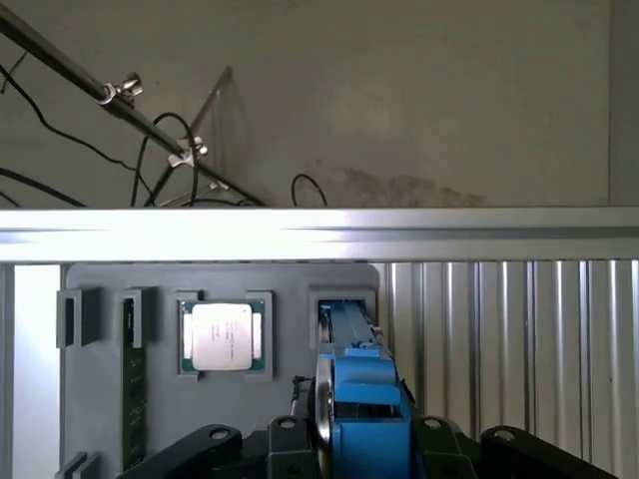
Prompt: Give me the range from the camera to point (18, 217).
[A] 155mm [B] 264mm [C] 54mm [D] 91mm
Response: [B]

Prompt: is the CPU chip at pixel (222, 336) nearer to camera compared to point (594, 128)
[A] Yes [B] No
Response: [A]

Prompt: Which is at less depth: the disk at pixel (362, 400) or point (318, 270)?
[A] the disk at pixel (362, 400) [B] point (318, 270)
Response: [A]

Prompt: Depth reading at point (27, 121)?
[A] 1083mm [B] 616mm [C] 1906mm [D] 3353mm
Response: [A]

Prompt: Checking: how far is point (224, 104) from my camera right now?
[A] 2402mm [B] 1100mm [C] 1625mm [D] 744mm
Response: [B]

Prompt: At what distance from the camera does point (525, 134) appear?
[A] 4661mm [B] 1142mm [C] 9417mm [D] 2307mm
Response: [B]

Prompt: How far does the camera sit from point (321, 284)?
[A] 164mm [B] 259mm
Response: [B]

